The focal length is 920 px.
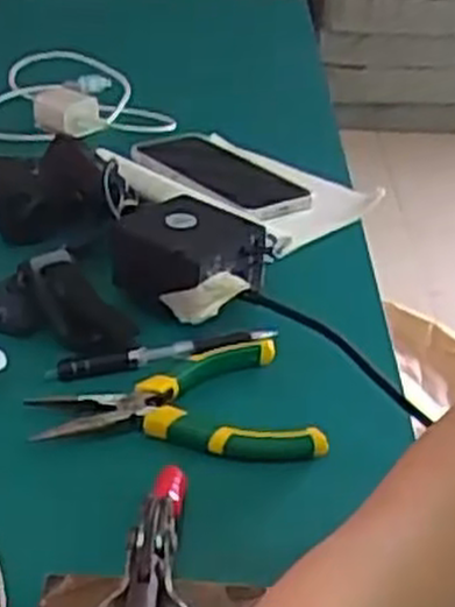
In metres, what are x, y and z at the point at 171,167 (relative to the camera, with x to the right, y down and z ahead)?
(-0.047, -0.114, 0.781)

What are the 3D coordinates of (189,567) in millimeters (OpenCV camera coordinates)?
(-18, 121, 414)

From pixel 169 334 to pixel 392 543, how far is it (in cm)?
29.6

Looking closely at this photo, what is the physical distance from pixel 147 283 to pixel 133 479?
15.8 cm

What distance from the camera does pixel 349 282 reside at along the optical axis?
72.9 centimetres

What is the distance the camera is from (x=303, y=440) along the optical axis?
1.573 ft

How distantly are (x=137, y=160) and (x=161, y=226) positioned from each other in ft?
0.655

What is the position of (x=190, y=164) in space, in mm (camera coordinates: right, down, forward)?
(-32, -118, 794)

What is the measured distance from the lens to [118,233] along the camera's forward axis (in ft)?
1.965

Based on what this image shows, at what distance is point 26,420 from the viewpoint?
0.497 metres

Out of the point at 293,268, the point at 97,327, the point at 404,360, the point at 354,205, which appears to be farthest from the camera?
the point at 404,360

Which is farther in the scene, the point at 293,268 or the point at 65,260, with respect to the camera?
the point at 293,268

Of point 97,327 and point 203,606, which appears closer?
point 203,606

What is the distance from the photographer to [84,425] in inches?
19.08

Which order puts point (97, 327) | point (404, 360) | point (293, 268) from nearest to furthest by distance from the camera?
point (97, 327)
point (293, 268)
point (404, 360)

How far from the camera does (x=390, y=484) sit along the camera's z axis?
0.320 meters

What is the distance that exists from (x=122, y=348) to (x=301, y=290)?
201 mm

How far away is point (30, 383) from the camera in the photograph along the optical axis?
52.1 centimetres

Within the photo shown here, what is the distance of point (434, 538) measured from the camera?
293mm

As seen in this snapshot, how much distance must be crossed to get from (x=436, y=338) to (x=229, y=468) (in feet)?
3.918

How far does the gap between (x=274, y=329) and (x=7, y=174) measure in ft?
0.897

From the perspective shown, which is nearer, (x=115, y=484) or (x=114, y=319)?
(x=115, y=484)

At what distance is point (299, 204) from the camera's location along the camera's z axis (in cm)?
74.7
